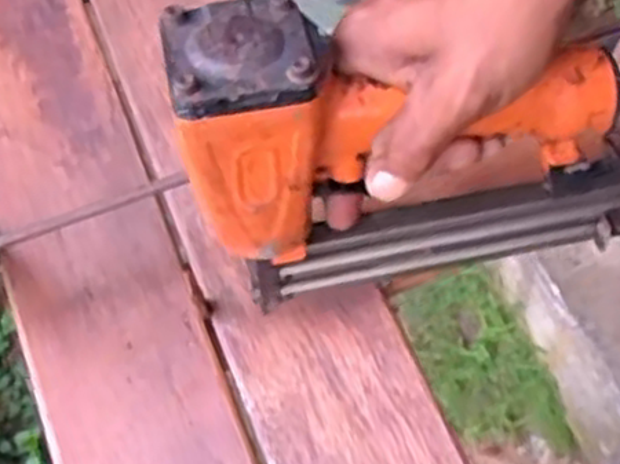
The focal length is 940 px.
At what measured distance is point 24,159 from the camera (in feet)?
1.863

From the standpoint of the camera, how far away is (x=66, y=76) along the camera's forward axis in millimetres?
592

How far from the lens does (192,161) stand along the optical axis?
37.3cm

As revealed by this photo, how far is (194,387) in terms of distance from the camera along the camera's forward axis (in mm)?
500

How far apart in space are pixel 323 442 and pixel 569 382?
2.291 meters

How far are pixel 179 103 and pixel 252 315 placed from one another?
183mm

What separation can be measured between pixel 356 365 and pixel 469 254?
0.082m

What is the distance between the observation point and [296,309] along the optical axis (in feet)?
1.670

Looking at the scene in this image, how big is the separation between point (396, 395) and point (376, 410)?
1.2cm

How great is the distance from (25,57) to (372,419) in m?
0.310

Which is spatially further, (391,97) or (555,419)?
(555,419)

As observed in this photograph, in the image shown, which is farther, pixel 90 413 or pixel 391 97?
pixel 90 413

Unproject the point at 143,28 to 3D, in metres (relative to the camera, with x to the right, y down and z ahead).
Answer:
(-0.104, -0.129, 0.605)

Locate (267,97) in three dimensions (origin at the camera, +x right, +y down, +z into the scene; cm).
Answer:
(-1.6, -5.1, 35.6)

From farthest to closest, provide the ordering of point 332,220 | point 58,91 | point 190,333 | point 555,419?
point 555,419, point 58,91, point 190,333, point 332,220

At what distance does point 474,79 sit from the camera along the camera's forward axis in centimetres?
36.2

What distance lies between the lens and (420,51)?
1.236 feet

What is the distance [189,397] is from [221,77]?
200mm

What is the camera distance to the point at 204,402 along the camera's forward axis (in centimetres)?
49.6

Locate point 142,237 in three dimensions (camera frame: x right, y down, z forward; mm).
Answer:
(-90, 2, 537)

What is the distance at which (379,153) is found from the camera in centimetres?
39.8

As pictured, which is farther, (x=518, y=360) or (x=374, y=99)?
(x=518, y=360)

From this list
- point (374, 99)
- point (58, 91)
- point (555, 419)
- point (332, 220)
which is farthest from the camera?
point (555, 419)
